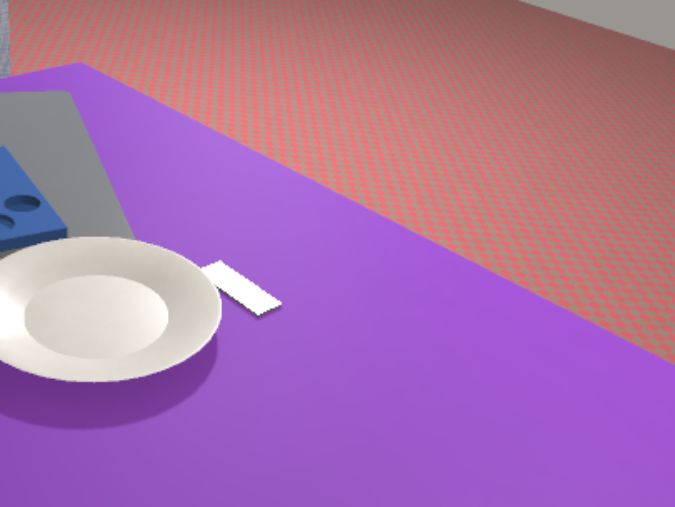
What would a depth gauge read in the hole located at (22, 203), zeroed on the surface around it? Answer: about 1.1cm
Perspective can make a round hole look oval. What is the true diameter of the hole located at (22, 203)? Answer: about 3.8cm
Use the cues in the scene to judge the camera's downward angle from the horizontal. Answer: about 31 deg
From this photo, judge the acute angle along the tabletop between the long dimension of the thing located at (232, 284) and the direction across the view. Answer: about 42 deg
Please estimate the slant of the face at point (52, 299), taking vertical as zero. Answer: about 90 deg
